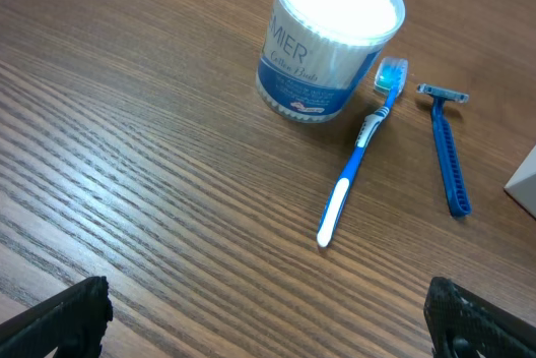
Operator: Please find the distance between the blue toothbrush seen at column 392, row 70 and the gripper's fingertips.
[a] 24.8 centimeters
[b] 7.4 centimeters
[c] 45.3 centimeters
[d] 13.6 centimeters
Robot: a
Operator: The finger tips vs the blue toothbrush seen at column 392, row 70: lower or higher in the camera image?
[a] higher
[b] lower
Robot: b
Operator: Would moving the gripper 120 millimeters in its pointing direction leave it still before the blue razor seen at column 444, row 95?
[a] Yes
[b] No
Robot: a
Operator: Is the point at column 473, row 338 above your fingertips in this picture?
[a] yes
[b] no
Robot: b
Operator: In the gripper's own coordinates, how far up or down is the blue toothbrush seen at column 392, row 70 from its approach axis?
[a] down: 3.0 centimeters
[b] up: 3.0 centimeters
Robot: b
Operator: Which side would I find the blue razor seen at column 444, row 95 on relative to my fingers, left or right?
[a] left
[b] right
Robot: b
